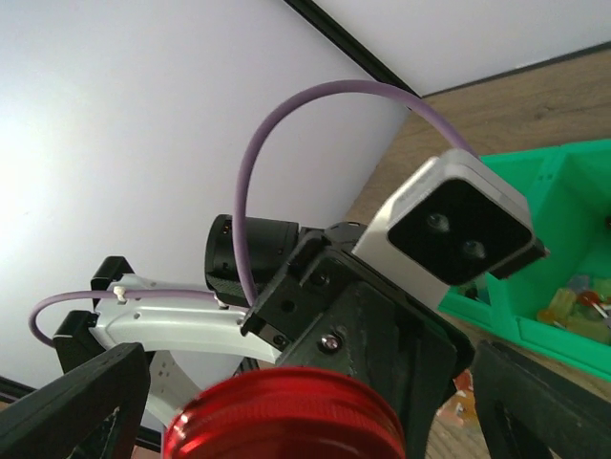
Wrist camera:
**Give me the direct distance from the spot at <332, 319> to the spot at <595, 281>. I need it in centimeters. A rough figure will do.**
About 31 cm

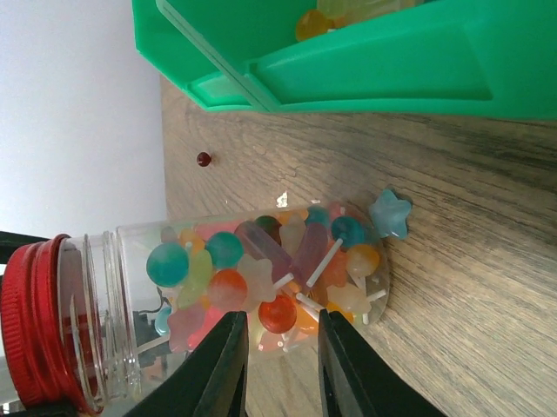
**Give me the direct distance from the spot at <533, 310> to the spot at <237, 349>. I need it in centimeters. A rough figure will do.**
About 8 cm

